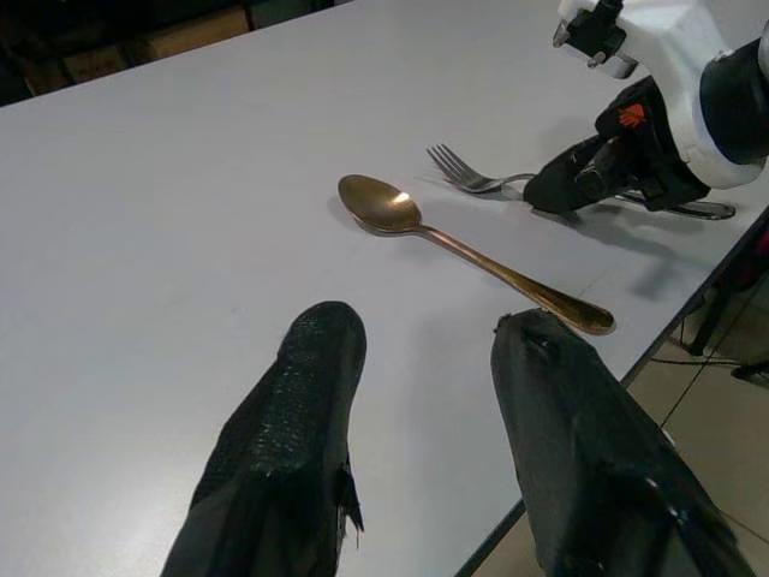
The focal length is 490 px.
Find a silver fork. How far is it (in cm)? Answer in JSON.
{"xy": [458, 173], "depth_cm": 35.2}
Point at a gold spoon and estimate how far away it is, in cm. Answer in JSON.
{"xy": [382, 207], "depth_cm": 31.8}
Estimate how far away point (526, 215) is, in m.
0.315
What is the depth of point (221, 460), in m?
0.060
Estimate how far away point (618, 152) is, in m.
0.266
